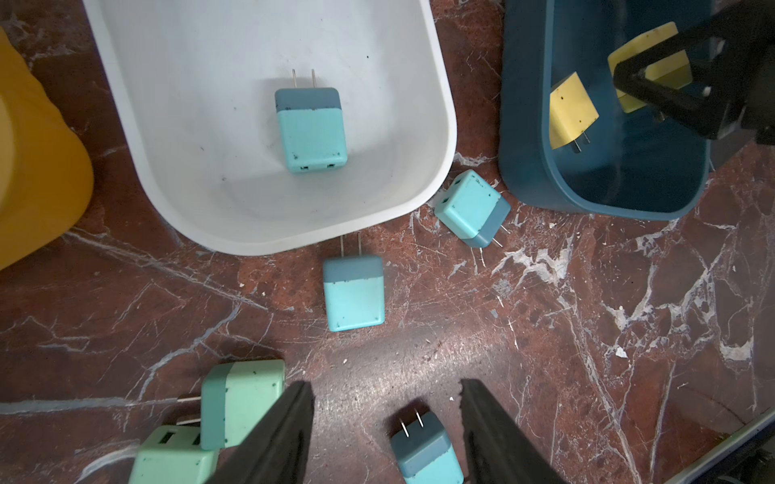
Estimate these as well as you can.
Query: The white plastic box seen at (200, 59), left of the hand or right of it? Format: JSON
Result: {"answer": "left"}
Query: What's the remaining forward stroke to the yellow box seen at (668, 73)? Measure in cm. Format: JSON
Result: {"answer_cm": 16}
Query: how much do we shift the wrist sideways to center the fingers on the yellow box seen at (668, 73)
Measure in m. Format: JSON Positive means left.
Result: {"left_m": -0.20}
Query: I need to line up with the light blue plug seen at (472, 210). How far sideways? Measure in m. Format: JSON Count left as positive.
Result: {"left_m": -0.07}
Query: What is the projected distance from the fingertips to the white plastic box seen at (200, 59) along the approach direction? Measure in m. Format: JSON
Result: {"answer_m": 0.15}
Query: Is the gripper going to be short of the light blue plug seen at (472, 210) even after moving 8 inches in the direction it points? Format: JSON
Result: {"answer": false}
